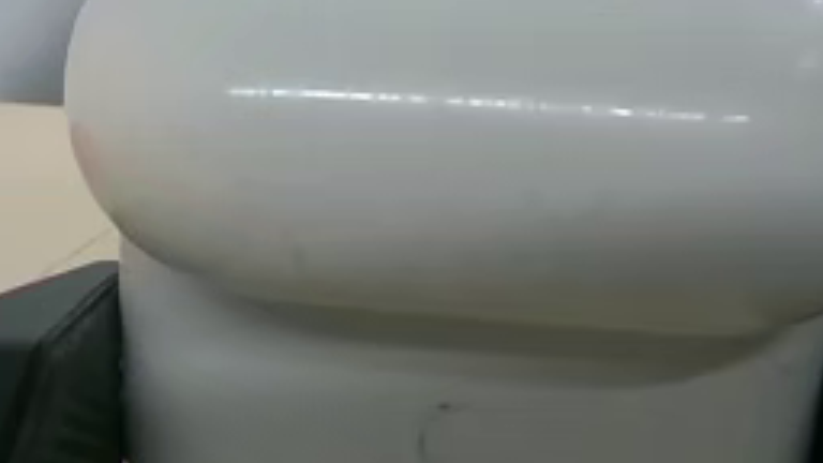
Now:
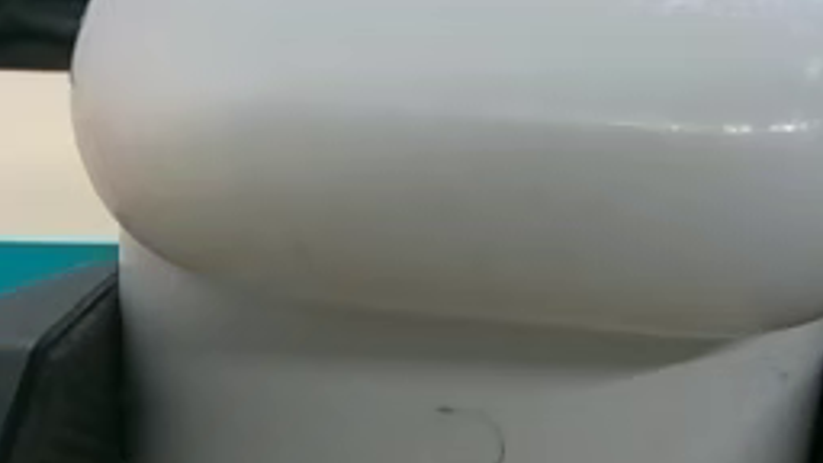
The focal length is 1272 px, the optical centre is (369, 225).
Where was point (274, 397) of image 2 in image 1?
moved
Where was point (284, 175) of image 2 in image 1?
moved
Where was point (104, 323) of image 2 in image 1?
on the gripper
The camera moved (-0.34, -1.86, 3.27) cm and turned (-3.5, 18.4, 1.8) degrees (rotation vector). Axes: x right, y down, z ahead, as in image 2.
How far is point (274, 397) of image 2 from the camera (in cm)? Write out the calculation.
In image 1: it moved, so can't triangulate
Estimated depth ≈ 8.8 cm
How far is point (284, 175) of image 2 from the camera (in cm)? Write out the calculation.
In image 1: it moved, so can't triangulate
Estimated depth ≈ 7.5 cm
